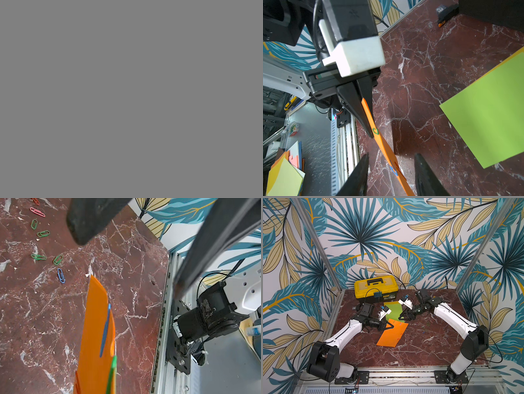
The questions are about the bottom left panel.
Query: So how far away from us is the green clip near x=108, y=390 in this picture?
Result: 79 mm
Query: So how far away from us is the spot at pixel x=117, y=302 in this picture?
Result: 431 mm
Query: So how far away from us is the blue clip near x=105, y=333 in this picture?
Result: 98 mm
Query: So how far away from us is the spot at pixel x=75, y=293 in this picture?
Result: 363 mm
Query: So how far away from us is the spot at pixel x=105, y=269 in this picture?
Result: 454 mm
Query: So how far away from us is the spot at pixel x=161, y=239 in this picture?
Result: 758 mm
